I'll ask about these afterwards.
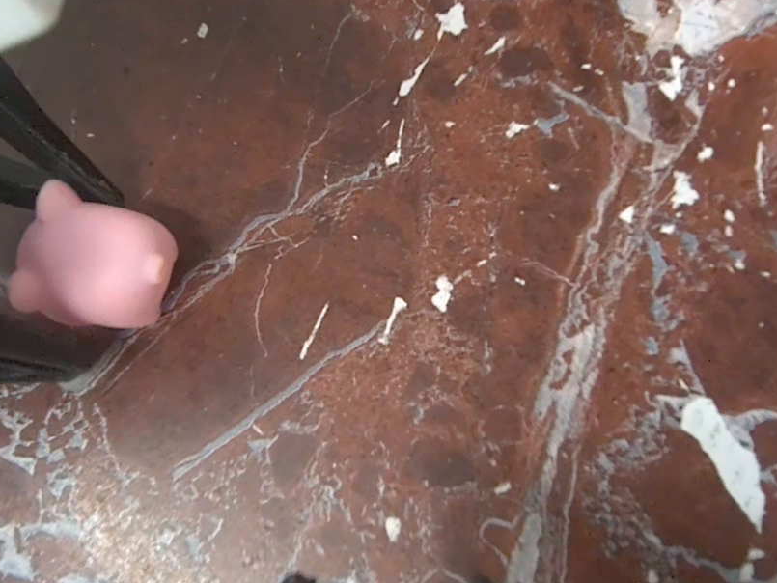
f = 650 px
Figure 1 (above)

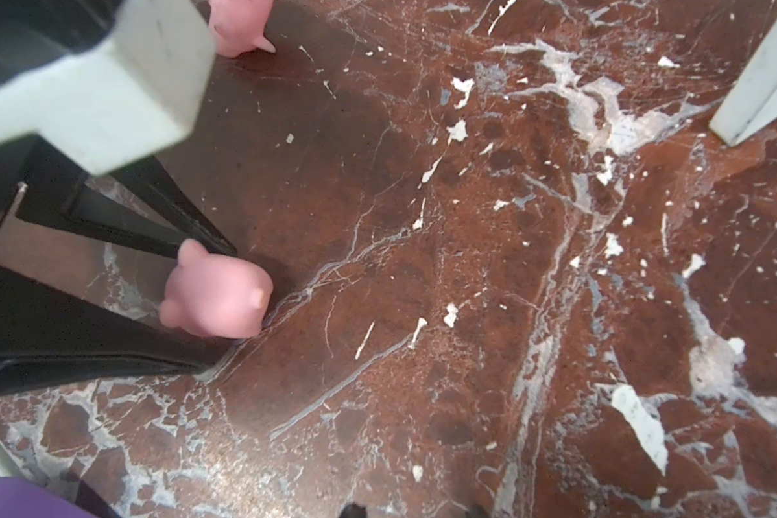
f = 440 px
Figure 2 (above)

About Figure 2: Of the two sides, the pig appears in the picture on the left.
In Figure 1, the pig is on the left.
